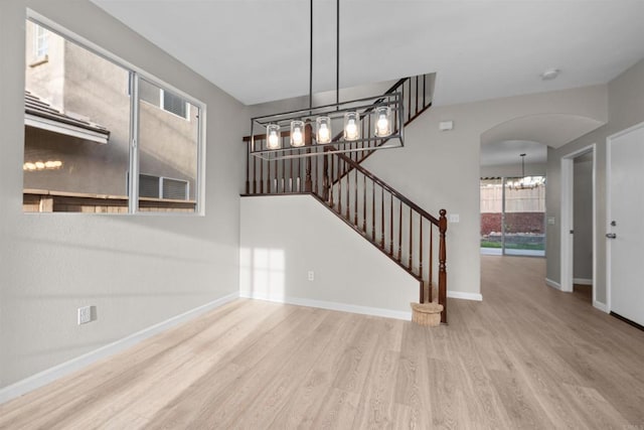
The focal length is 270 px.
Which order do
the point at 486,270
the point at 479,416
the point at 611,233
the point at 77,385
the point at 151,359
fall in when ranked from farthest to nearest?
1. the point at 486,270
2. the point at 611,233
3. the point at 151,359
4. the point at 77,385
5. the point at 479,416

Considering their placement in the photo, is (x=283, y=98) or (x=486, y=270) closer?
(x=283, y=98)

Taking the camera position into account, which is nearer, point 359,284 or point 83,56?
point 83,56

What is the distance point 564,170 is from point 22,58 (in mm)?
6477

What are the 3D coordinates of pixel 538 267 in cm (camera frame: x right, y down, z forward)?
(513, 124, 630)

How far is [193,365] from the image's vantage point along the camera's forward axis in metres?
2.15

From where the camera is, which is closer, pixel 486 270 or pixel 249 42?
pixel 249 42

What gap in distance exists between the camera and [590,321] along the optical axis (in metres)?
3.02

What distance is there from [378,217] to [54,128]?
146 inches

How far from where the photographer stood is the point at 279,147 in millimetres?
1984

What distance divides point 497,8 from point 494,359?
112 inches

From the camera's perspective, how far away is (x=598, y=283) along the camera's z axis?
3.47 metres

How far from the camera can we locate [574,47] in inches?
102

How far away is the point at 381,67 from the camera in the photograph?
3.05m

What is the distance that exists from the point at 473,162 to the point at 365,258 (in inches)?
85.1

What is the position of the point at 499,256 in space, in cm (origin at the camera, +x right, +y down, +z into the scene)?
(542, 126, 813)

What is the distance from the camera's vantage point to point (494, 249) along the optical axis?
880cm

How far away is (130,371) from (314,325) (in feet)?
5.41

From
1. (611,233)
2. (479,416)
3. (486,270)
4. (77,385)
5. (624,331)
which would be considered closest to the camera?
(479,416)

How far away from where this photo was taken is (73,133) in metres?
2.14

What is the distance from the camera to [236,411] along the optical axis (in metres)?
1.64

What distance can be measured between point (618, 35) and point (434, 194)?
7.56 ft

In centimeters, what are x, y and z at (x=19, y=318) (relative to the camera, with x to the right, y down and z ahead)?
(-200, 69, 176)
